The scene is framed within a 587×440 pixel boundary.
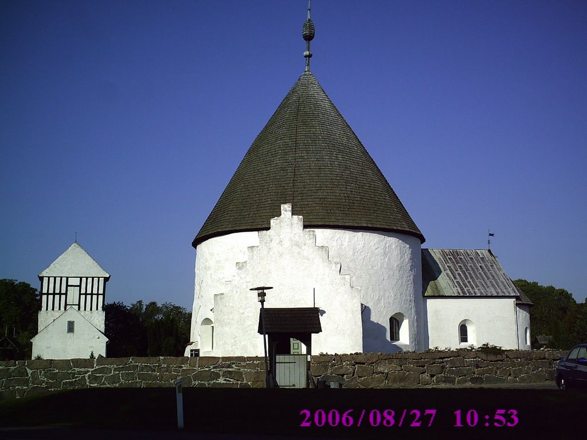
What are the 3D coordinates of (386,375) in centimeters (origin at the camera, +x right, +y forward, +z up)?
(258, 1764, -431)

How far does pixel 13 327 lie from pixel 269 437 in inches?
2379

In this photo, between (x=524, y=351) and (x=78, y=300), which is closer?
(x=524, y=351)

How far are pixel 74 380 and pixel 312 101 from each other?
1709 cm

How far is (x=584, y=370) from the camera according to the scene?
15.2 meters

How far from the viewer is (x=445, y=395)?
13.0 metres

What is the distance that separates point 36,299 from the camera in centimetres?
6831

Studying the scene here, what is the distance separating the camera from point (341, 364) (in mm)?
17469

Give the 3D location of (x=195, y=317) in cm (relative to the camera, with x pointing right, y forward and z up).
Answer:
(-414, 2700, -414)

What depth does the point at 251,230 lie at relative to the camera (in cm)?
2495

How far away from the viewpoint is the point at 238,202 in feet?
86.2

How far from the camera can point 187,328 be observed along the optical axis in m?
65.1

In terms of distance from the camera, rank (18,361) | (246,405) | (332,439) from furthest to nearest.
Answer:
(18,361) > (246,405) > (332,439)

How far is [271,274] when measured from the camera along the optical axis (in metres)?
23.3

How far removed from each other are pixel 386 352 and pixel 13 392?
518 inches

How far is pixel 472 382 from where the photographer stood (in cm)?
1841

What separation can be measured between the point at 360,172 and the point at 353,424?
16682mm

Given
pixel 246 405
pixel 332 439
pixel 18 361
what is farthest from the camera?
pixel 18 361

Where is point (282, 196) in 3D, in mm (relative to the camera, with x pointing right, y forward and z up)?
(-422, 25328, 946)

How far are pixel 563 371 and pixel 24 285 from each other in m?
62.7

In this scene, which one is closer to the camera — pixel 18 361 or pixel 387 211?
pixel 18 361

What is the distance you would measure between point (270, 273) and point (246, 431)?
1229 cm

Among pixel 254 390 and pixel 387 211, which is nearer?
pixel 254 390
